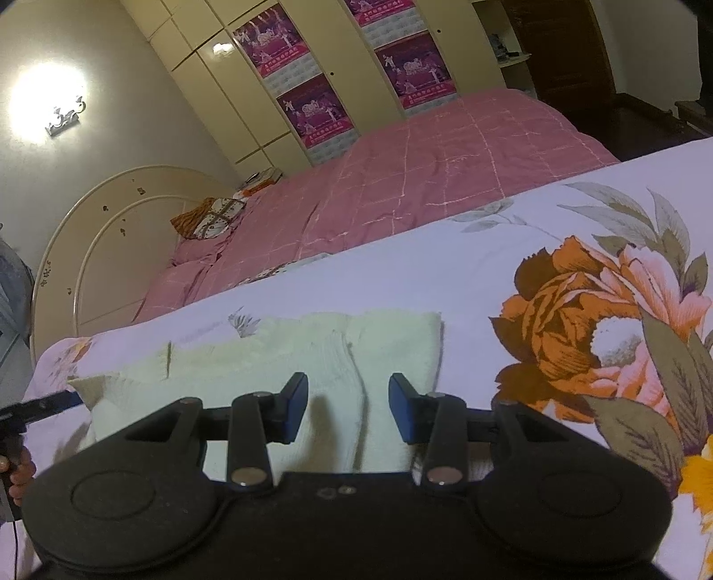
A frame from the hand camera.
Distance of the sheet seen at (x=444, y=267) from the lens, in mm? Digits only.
220
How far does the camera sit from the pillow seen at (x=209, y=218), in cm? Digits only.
172.4
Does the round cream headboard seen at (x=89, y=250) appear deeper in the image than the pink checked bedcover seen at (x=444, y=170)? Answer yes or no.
yes
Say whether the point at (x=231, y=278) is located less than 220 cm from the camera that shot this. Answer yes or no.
yes
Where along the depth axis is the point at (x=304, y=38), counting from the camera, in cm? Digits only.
162.0
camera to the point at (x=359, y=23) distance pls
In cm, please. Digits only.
152.7
